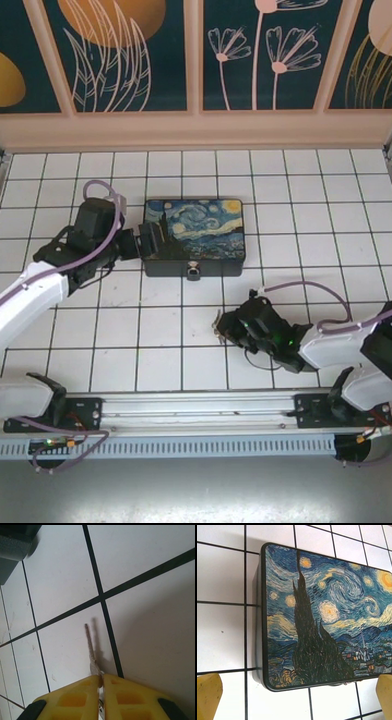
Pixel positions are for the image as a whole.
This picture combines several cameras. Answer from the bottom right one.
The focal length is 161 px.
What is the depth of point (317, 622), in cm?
19.9
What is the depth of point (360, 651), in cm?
21.5
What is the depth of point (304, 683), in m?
0.173
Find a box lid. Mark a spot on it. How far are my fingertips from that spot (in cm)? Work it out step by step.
Where the fingertips would meet: at (299, 681), depth ~ 9.4 cm
Box lid: at (330, 614), depth ~ 21.0 cm
Forward = object depth - fingertip depth = 21.0 - 9.4 = 11.6 cm
Right of the fingertips ~ 4.2 cm
Down from the fingertips ~ -4.6 cm
Distance = sqrt(forward**2 + right**2 + down**2) = sqrt(11.6**2 + 4.2**2 + (-4.6)**2) = 13.2 cm
